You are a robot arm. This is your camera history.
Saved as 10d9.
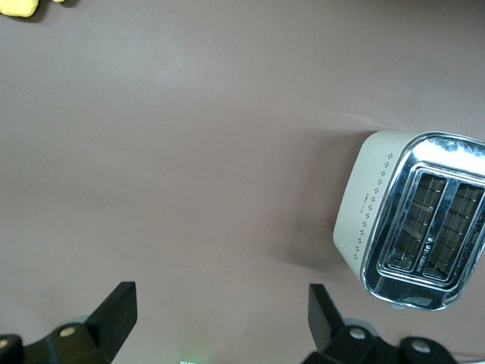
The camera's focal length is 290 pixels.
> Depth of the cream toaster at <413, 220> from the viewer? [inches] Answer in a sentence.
In camera coordinates, the cream toaster at <413, 220> has a depth of 16.8 inches.
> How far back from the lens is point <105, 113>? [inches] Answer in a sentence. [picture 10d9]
The distance from the camera to point <105, 113> is 22.1 inches.
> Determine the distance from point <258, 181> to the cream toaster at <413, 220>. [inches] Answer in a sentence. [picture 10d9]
The estimated distance from the cream toaster at <413, 220> to point <258, 181> is 10.8 inches.
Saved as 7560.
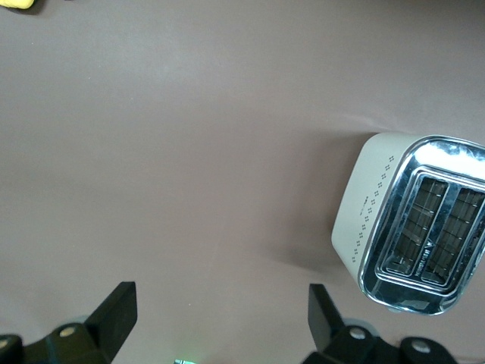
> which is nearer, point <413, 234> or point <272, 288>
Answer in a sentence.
Comparing point <413, 234> and point <272, 288>, the smaller distance from the camera belongs to point <413, 234>.
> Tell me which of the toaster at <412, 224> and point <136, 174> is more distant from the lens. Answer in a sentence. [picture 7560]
Out of the toaster at <412, 224> and point <136, 174>, the one further from the camera is point <136, 174>.
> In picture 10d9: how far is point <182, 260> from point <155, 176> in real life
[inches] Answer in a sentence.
The distance from point <155, 176> to point <182, 260> is 7.2 inches.
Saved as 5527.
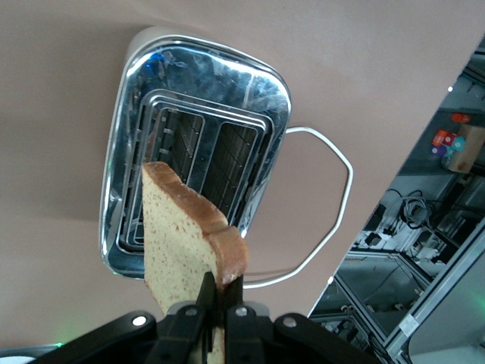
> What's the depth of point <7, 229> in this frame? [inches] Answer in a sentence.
Point <7, 229> lies at roughly 16.7 inches from the camera.
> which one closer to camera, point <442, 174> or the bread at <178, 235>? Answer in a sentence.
Looking at point <442, 174> and the bread at <178, 235>, the camera sits closer to the bread at <178, 235>.
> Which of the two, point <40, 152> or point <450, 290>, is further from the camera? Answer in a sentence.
Of point <40, 152> and point <450, 290>, the one sitting further away is point <450, 290>.
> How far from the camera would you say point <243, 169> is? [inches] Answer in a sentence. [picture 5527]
The distance from the camera to point <243, 169> comes out to 11.7 inches.
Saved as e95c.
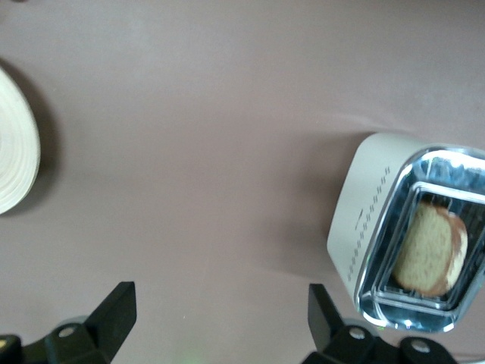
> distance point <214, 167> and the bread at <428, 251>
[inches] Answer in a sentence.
distance from point <214, 167> to the bread at <428, 251> is roughly 13.6 inches
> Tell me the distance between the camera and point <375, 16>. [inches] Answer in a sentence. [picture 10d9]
The depth at point <375, 16> is 20.3 inches.
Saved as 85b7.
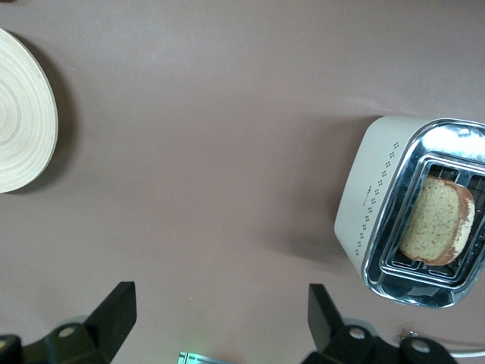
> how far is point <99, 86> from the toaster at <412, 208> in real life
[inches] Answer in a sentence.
From the toaster at <412, 208> to point <99, 86> it is 21.2 inches.
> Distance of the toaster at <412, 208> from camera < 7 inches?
No.
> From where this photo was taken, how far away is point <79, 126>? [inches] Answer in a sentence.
The distance from the camera to point <79, 126> is 21.3 inches.
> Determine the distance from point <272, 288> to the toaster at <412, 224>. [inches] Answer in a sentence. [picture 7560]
The toaster at <412, 224> lies at a distance from point <272, 288> of about 12.3 inches.
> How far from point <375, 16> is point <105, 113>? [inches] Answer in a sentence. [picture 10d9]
A straight line from point <105, 113> to point <375, 16> would be 20.8 inches long.
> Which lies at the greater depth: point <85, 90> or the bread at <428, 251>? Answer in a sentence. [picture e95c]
Between point <85, 90> and the bread at <428, 251>, the object deeper in the scene is point <85, 90>.
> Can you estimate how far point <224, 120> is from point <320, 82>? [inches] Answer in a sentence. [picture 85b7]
The Euclidean distance from point <320, 82> to point <224, 120> measures 7.0 inches.
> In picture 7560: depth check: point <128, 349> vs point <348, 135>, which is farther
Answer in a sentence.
Comparing point <128, 349> with point <348, 135>, the object at greater depth is point <128, 349>.
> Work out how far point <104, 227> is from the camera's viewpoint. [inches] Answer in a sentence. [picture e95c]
Looking through the camera, point <104, 227> is about 22.1 inches away.
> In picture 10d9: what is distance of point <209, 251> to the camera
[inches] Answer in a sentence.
The distance from the camera to point <209, 251> comes out to 23.9 inches.
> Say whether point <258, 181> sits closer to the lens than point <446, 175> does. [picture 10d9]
No.
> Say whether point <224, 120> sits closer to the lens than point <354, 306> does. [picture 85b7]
Yes.
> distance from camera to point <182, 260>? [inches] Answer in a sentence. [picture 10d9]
Measured from the camera, point <182, 260> is 24.1 inches away.
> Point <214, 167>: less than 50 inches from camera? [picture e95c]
Yes.
